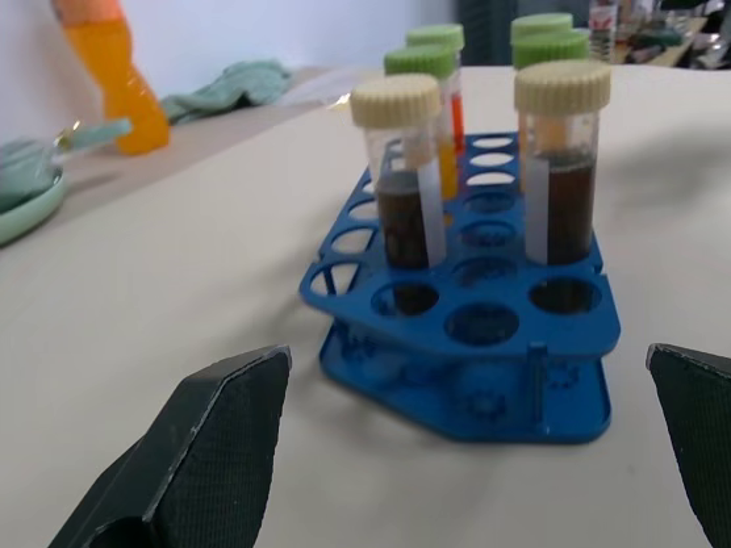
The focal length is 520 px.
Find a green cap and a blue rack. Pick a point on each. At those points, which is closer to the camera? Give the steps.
Green cap: at (535, 49), depth ≈ 23.2 cm
Blue rack: at (542, 384), depth ≈ 18.6 cm
Comparison: 18.6 < 23.2
Answer: blue rack
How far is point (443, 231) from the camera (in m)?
0.225
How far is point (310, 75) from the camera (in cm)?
81.0
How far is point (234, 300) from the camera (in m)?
0.302
